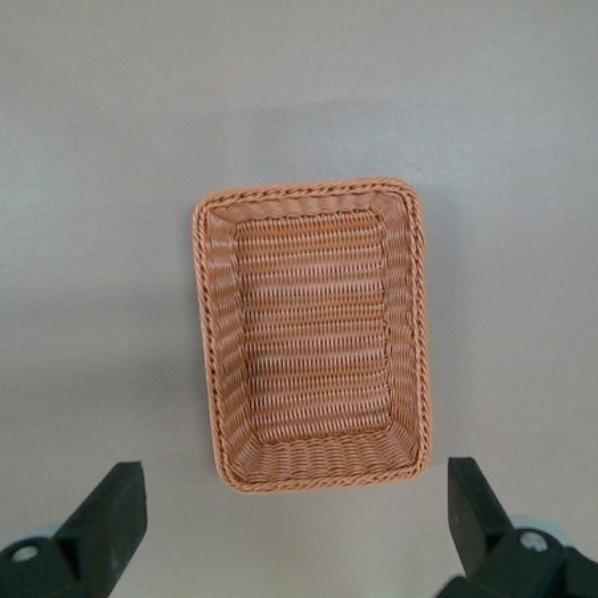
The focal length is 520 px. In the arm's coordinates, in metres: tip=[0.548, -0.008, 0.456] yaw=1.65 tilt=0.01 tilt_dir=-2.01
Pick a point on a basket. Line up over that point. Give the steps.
Basket: pixel (308, 269)
Where the gripper would land: (321, 290)
Error right in the image: about -0.014 m
Error up in the image: about 0.025 m
Image right, in the arm's axes = (cos(yaw), sin(yaw)) = (cos(1.65), sin(1.65)) = (-0.079, 0.997)
Image up, in the arm's axes = (-sin(yaw), cos(yaw)) = (-0.997, -0.079)
Move = error right * image right + error up * image up = -0.014 * (-0.079, 0.997) + 0.025 * (-0.997, -0.079) = (-0.024, -0.016) m
Goal = tip + move = (0.548, -0.008) + (-0.024, -0.016) = (0.524, -0.024) m
Length of the move = sqrt((-0.024)^2 + (-0.016)^2) = 0.029 m
Already lined up (within 0.02 m)? 0.029 >= 0.02, so no
